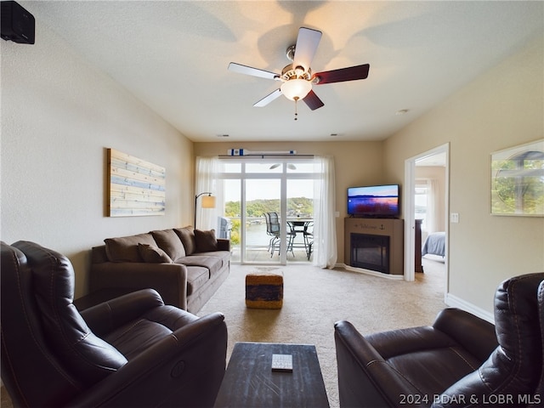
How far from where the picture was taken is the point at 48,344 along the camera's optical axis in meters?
0.74

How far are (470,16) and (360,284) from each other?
11.1ft

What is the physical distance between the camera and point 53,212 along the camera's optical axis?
1.86 meters

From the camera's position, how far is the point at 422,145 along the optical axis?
3467mm

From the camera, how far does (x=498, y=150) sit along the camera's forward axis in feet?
7.25

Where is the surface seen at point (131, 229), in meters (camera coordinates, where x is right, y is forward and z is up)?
(-1.82, 2.86, -0.32)

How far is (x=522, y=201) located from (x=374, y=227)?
233 centimetres

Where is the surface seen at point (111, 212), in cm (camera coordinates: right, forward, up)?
(-181, 249, -9)

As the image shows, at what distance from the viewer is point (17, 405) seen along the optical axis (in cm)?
70

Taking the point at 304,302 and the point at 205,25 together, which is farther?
the point at 304,302

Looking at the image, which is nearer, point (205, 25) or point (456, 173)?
point (205, 25)

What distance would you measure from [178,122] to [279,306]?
10.9 feet

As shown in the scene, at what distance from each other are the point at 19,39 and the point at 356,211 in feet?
15.7

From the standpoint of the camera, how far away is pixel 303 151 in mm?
4867

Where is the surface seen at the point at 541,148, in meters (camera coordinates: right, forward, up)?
(2.25, 1.84, 0.47)

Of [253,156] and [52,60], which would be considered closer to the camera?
[52,60]

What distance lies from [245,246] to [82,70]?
381 cm

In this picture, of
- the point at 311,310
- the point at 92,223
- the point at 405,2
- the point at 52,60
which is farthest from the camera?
the point at 311,310

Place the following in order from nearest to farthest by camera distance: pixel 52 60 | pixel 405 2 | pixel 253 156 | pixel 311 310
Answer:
pixel 405 2
pixel 52 60
pixel 311 310
pixel 253 156

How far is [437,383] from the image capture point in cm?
103

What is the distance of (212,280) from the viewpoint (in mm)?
2992

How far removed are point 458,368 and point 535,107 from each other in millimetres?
2273

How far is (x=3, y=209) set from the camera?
1.52m
